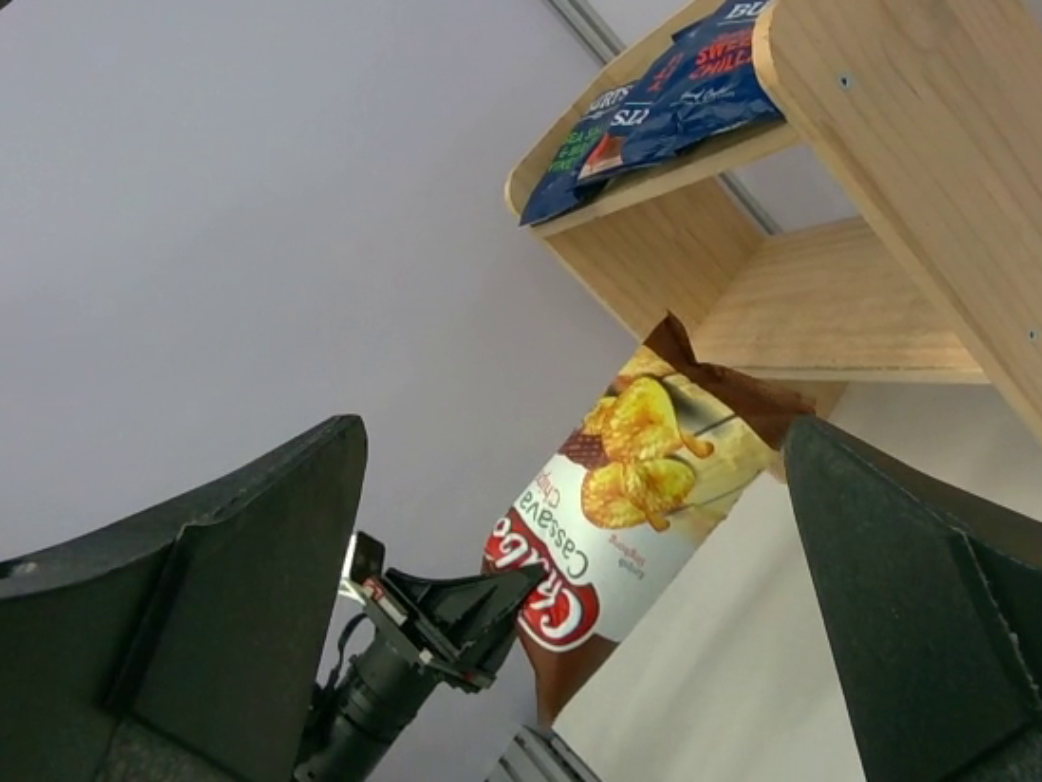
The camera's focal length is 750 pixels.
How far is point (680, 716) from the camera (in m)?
0.75
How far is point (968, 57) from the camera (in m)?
0.46
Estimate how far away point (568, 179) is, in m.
0.65
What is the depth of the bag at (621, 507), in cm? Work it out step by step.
Real size ≈ 23.4 cm
Edges: (520, 633), (733, 371)
Size in the image = √((733 - 520)² + (633 - 371)²) = 338 px
Distance from the camera = focal length × real size / size in the image = 750 × 23.4 / 338 = 51.9 cm
